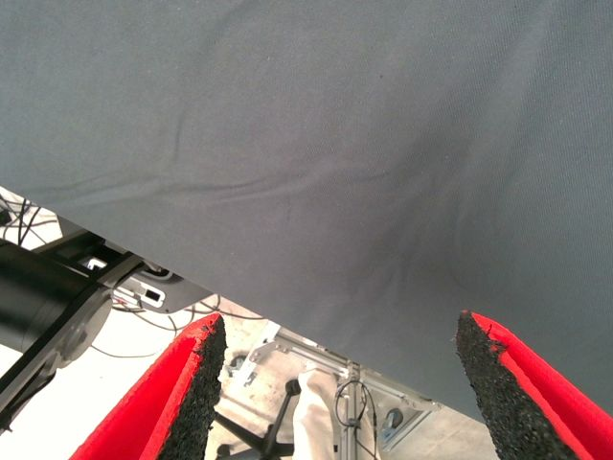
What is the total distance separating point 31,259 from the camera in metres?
0.522

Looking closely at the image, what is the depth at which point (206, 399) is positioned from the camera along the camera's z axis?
0.082 m

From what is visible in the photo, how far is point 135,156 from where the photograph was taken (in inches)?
8.82

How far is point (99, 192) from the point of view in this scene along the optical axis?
0.776 ft

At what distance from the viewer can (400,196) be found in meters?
0.222

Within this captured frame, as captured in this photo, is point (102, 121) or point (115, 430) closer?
point (115, 430)

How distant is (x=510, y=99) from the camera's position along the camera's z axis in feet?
0.634

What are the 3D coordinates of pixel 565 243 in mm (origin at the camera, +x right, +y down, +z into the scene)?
(158, 4, 225)

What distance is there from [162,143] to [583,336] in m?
0.305

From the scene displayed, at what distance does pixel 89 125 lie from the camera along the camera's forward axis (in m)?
0.218

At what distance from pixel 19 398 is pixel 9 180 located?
32.6cm

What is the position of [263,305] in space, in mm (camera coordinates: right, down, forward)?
(-32, 48, 263)

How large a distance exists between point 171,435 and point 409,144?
0.186 metres

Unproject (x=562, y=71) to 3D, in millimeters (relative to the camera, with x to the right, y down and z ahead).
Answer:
(129, -84, 186)

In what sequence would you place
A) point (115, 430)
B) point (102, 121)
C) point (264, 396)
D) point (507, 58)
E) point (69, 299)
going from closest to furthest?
point (115, 430), point (507, 58), point (102, 121), point (69, 299), point (264, 396)

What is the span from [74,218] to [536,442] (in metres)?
0.273

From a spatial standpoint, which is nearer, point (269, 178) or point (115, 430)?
point (115, 430)

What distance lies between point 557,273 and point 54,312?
564mm

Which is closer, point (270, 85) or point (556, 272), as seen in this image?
point (270, 85)

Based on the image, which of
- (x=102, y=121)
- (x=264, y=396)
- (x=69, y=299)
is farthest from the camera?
(x=264, y=396)

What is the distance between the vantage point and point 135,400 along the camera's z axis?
2.63 inches

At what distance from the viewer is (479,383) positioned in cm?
8.7

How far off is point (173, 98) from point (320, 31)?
89 mm
